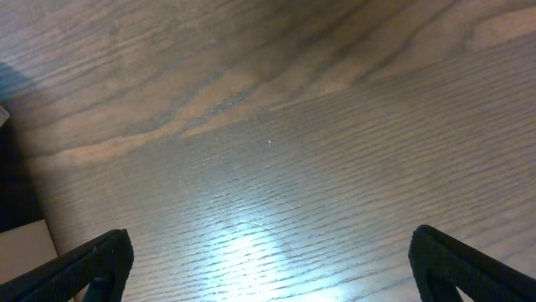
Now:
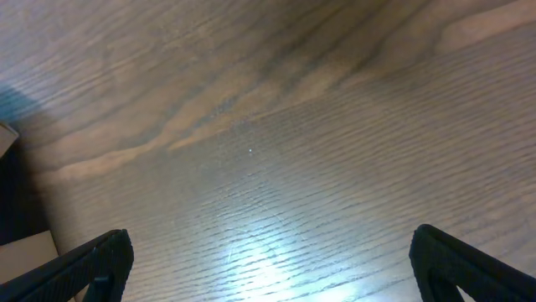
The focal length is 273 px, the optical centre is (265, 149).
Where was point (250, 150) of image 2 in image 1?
[270, 141]
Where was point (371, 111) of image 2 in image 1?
[397, 106]
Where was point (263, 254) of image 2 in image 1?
[277, 248]
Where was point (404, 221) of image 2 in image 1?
[422, 218]
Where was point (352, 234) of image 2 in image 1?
[369, 229]
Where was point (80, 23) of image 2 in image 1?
out of view
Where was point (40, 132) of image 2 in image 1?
[35, 112]
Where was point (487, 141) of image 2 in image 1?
[509, 141]
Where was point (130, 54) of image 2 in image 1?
[140, 32]
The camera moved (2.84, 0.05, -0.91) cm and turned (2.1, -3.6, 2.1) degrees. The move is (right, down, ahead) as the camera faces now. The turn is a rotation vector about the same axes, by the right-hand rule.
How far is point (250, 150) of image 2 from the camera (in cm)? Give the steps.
Match in image 1: (270, 141)
Lens distortion: small
Corrected for the turn = (270, 141) rotated by (-2.1, 3.6, -2.1) degrees = (287, 151)
Disparity in x = 287 - 250 = 37 px
Pixels from centre = 287 - 265 = 22 px
Depth = (focal length · move right - pixels from centre · move ahead) / disparity = (273 · 2.84 - 22 · (-0.91)) / 37 = (775.32 - (-20.02)) / 37 = 795.34 / 37 = 21.5 cm
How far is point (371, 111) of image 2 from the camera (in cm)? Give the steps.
Match in image 1: (397, 106)
Lens distortion: small
Corrected for the turn = (397, 106) rotated by (-2.1, 3.6, -2.1) degrees = (416, 110)
Disparity in x = 416 - 371 = 45 px
Pixels from centre = 416 - 265 = 151 px
Depth = (focal length · move right - pixels from centre · move ahead) / disparity = (273 · 2.84 - 151 · (-0.91)) / 45 = (775.32 - (-137.41)) / 45 = 912.73 / 45 = 20.3 cm
